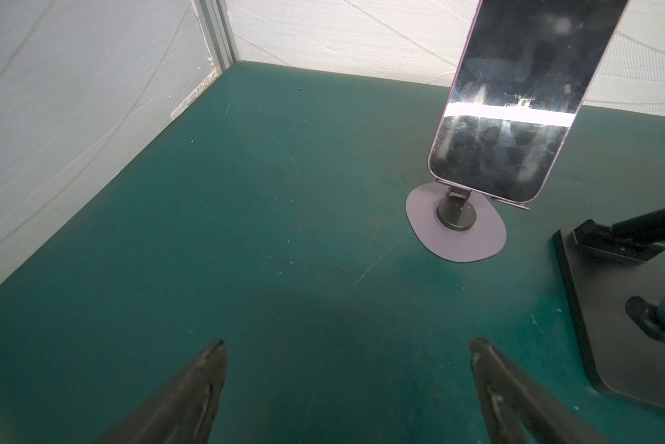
Q1. What is the up/down distance the TCP must travel in the tool frame to align with the black stand at column 641, row 366? Answer in mm. Answer in a sentence.
A1. Nudge it 56 millimetres down.

Q2. How far off is the phone at column 535, row 43 from the hand's fingertips? Answer in mm. Tell me briefly.
A2. My estimate: 181 millimetres.

Q3. In this wrist-cam shot, is the black stand at column 641, row 366 on the left or the right side of the fingers? Answer in a sentence.
A3. I'd say right.

Q4. Would the gripper still be short of the black stand at column 641, row 366 after advancing 42 millimetres in the direction it points? Answer yes or no.
A4. No

